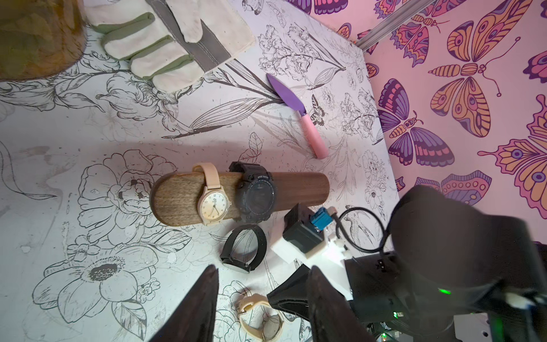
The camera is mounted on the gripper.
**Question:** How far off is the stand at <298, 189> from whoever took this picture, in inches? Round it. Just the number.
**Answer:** 11

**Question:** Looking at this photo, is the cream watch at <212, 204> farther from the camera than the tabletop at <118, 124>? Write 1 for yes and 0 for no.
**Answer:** 0

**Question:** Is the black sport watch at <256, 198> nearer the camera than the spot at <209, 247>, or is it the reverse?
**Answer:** black sport watch at <256, 198>

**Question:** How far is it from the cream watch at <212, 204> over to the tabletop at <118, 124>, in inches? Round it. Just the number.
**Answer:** 6

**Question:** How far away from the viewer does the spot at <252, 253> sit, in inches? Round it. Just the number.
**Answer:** 12

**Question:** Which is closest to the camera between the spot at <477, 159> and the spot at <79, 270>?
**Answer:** spot at <79, 270>

